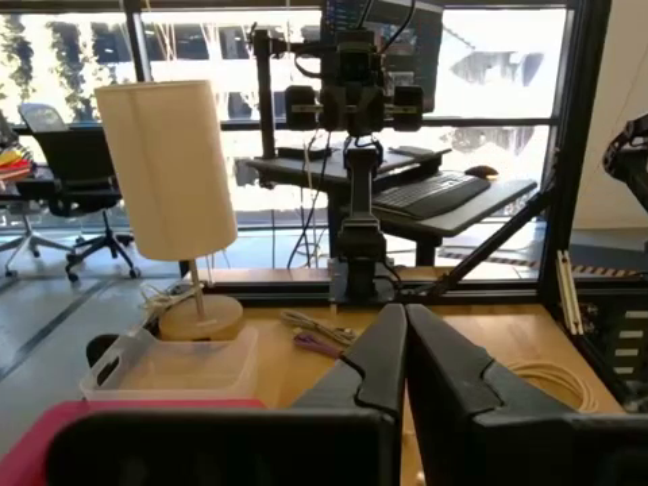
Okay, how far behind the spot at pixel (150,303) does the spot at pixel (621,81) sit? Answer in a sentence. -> The spot at pixel (621,81) is farther by 213 centimetres.
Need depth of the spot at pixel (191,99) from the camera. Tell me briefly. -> Estimated at 60 centimetres.
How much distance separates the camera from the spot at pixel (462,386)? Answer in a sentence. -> It's roughly 6 centimetres from the lens.
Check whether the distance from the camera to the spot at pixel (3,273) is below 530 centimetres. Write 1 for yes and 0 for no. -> 1
